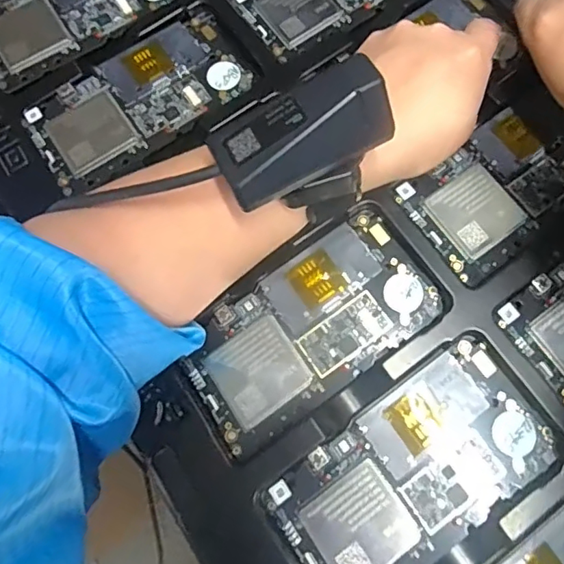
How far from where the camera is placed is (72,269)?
0.204 m

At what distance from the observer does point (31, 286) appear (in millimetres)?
204

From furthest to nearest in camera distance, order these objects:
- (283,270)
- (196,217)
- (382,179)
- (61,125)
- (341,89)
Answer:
(61,125) > (283,270) > (382,179) > (196,217) > (341,89)

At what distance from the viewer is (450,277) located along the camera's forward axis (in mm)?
276

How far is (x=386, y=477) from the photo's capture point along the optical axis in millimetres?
260

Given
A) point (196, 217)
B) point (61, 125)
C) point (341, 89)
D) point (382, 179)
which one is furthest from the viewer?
point (61, 125)

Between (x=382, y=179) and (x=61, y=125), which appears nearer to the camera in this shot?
(x=382, y=179)

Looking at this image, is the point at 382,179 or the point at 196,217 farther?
the point at 382,179

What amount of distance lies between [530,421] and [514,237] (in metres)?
0.092

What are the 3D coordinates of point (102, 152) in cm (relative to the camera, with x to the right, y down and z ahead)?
(-10.1, -7.4, 30.8)

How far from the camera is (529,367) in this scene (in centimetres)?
26.4

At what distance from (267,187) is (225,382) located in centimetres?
11.5

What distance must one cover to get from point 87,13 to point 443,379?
11.97 inches

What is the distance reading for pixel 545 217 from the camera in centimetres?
27.8

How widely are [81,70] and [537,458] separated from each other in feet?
1.073

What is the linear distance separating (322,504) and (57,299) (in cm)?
15.0

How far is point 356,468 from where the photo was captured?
0.262 meters

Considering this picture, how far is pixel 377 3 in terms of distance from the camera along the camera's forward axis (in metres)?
0.316

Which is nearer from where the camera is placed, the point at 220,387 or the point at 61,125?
the point at 220,387

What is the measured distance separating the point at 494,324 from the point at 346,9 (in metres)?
0.207

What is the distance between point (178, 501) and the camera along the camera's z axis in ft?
0.889

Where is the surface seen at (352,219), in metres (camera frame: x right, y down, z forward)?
(0.039, -0.034, 0.288)

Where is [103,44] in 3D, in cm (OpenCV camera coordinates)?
(-11.1, -14.8, 33.0)
